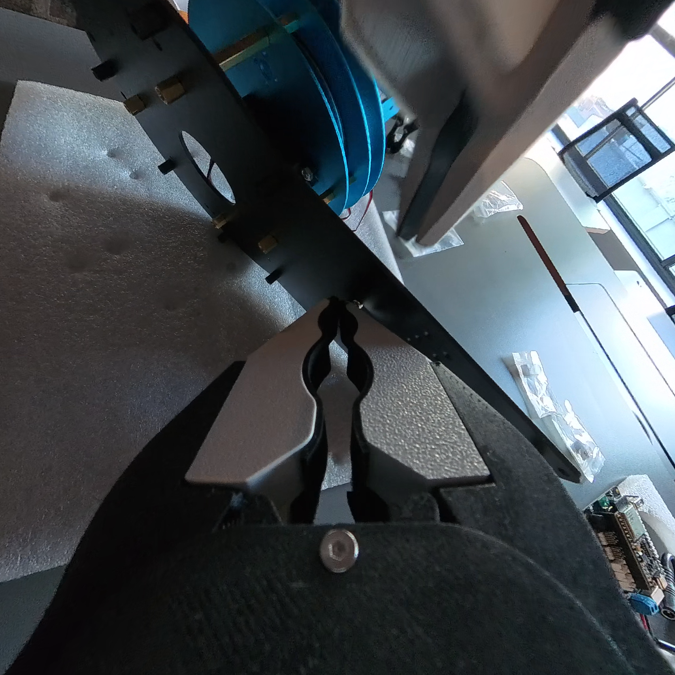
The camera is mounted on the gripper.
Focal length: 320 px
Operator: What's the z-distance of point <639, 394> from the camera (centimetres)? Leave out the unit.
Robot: 37.0
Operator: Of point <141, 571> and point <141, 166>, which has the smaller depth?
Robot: point <141, 571>
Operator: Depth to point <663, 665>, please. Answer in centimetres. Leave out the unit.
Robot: 4.3
